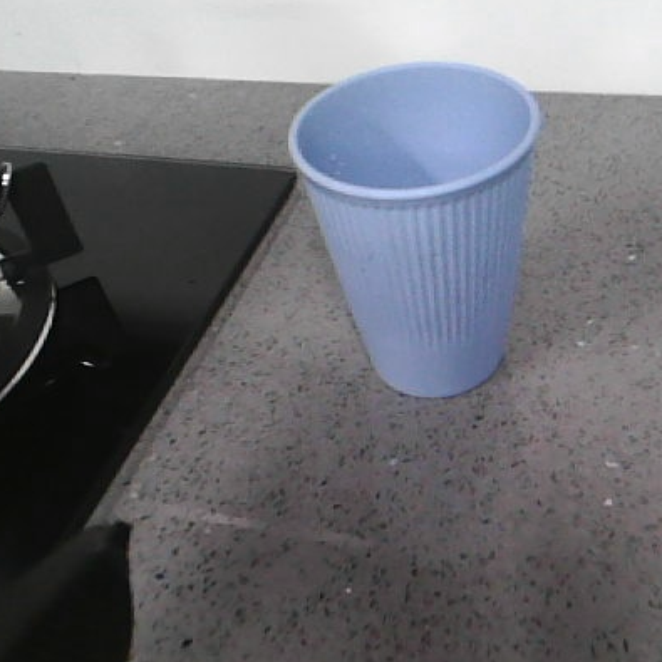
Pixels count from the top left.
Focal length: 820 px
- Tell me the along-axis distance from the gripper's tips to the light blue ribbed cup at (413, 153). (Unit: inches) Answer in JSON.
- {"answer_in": 8.6}
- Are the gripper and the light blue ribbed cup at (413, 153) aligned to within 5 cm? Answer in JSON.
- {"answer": true}
